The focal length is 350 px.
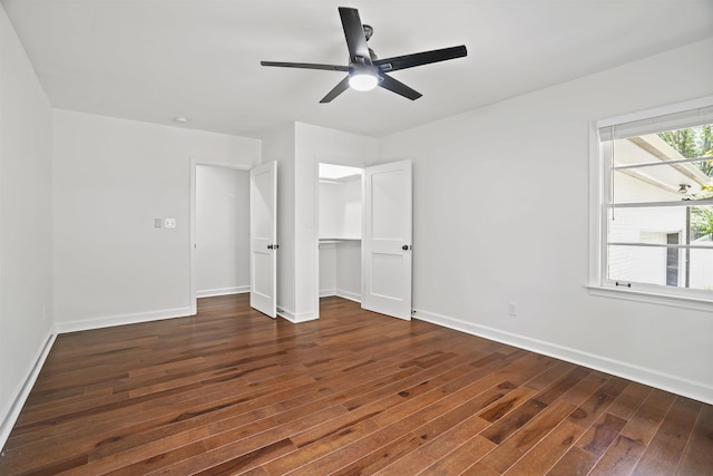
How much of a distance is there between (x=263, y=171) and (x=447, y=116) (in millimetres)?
2500

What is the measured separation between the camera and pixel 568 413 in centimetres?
231

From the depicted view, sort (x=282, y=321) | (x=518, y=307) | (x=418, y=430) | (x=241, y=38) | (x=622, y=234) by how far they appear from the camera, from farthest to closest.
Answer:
(x=282, y=321), (x=518, y=307), (x=622, y=234), (x=241, y=38), (x=418, y=430)

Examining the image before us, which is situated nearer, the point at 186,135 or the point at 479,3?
the point at 479,3

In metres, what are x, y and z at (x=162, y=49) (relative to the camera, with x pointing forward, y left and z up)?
(2.64, 1.46, 1.41)

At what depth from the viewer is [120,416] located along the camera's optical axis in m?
2.24

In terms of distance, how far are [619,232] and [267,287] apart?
397cm

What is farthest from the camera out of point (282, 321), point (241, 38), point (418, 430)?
point (282, 321)

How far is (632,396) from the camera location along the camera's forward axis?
2.55 meters

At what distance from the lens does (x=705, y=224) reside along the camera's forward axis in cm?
256

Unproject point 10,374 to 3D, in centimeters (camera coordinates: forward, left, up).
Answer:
(224, 221, -87)

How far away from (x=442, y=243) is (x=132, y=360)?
3460 millimetres

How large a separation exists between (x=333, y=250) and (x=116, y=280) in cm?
322

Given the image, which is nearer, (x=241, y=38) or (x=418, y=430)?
(x=418, y=430)

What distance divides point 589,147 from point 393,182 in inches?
89.3

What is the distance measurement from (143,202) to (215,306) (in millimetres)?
1849

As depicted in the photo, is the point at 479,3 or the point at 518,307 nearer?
the point at 479,3

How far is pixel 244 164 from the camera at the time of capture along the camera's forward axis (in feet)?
17.0

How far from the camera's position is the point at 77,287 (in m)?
4.08

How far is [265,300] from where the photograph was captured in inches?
192

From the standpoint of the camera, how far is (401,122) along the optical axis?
14.5 ft

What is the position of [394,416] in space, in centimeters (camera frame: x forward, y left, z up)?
(226, -25, -115)

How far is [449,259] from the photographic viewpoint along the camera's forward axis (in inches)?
167
